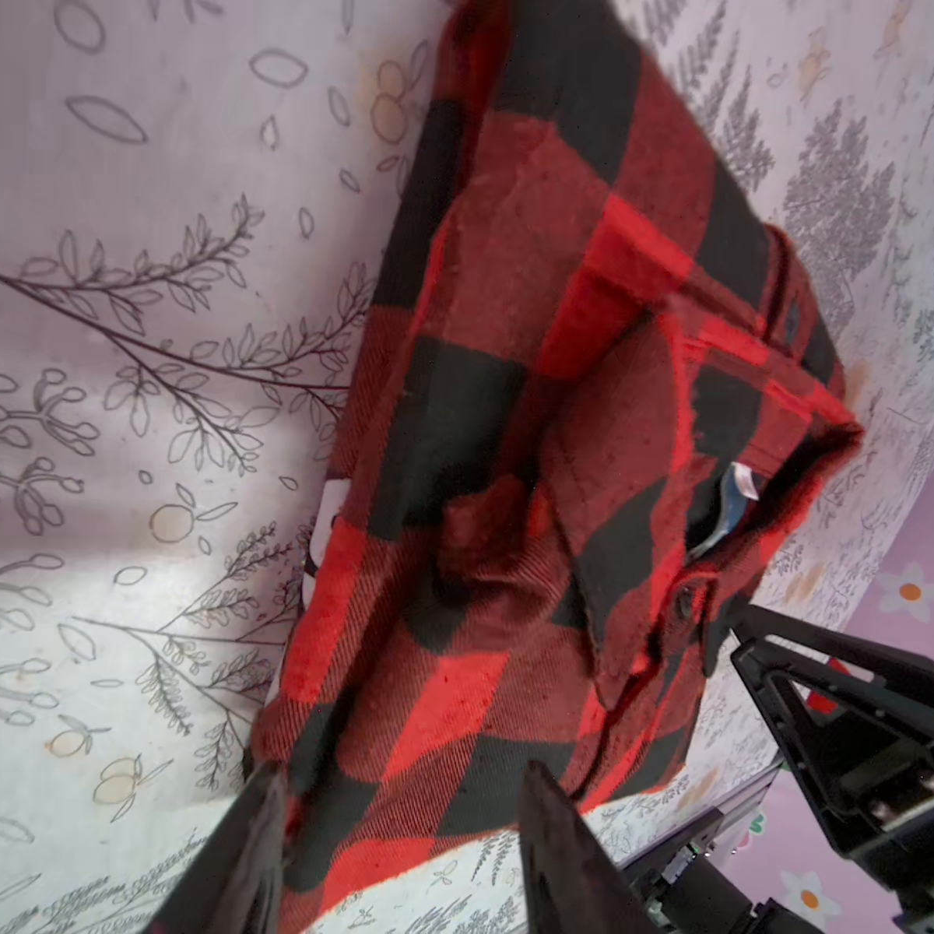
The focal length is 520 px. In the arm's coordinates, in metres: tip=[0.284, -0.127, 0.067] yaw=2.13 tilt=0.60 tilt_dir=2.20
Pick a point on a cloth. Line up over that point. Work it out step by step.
Cloth: pixel (595, 348)
Spot straight below the gripper: (329, 683)
Error right in the picture: about 0.069 m
Error up in the picture: about 0.063 m
Picture right, in the arm's axes = (cos(yaw), sin(yaw)) = (cos(2.13), sin(2.13)) = (-0.531, 0.848)
Picture up, in the arm's axes = (-sin(yaw), cos(yaw)) = (-0.848, -0.531)
Move = error right * picture right + error up * picture up = 0.069 * (-0.531, 0.848) + 0.063 * (-0.848, -0.531) = (-0.090, 0.025) m
New position = tip + move = (0.284, -0.127) + (-0.090, 0.025) = (0.194, -0.102) m
Distance to move = sqrt((-0.090)^2 + 0.025^2) = 0.093 m
Already lined up (within 0.02 m)? 0.093 >= 0.02, so no
